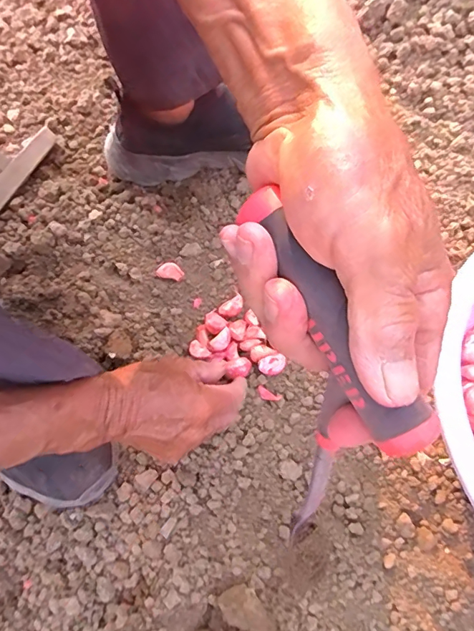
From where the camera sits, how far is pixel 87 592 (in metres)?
0.42

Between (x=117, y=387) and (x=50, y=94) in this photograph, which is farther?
(x=50, y=94)

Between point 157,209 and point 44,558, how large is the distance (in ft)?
1.28

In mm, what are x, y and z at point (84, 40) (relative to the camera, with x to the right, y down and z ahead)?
(-222, -401, 687)

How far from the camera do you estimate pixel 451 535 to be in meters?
0.43

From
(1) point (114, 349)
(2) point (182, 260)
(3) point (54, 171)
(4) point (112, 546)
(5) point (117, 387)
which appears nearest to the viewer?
(5) point (117, 387)

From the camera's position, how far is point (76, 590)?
41.9 centimetres

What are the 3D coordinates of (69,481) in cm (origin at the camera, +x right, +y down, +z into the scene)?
(-14.9, 14.7, 41.9)

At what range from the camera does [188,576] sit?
1.381 ft

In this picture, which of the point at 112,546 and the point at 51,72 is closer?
the point at 112,546

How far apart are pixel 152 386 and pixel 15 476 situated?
0.16 meters

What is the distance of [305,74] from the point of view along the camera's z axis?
170 mm

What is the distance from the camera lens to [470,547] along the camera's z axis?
0.42 meters

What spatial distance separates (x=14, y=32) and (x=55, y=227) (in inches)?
14.00

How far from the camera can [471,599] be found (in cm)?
40.8

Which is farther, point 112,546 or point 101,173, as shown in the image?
point 101,173

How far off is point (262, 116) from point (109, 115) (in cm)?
52.0

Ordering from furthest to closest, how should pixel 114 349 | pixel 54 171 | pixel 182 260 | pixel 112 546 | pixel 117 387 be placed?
pixel 54 171
pixel 182 260
pixel 114 349
pixel 112 546
pixel 117 387

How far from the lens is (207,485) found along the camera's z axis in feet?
1.50

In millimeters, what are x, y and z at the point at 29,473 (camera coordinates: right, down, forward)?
(-188, 143, 427)

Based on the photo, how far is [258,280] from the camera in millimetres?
187

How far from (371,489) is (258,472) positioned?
4.25 inches

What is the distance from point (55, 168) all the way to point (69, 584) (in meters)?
0.48
